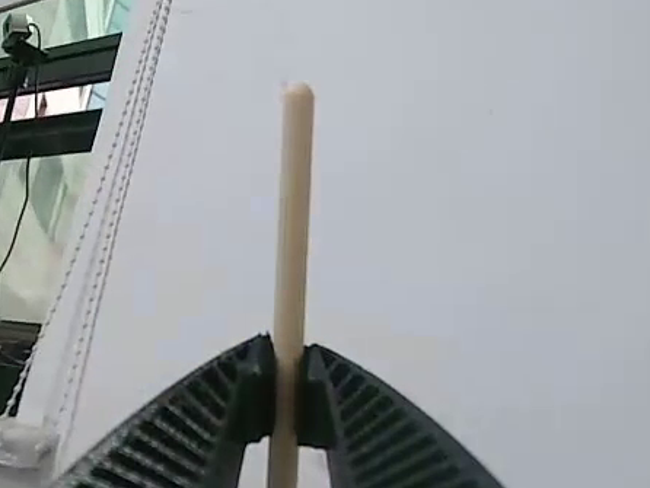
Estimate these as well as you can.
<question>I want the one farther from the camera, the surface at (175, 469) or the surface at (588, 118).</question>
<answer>The more distant is the surface at (588, 118).</answer>
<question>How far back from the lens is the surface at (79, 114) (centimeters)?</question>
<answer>Close to 125.2 cm.</answer>
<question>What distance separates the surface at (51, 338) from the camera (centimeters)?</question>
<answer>The surface at (51, 338) sits about 68.2 cm away.</answer>
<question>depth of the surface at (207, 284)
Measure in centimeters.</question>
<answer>I'd say 59.3 cm.</answer>
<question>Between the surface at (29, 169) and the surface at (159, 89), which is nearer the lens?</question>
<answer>The surface at (159, 89) is closer.</answer>
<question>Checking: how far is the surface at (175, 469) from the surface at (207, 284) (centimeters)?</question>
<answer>Best guess: 51.0 cm.</answer>
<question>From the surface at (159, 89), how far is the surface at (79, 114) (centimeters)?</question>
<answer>That's roughly 63.2 cm.</answer>
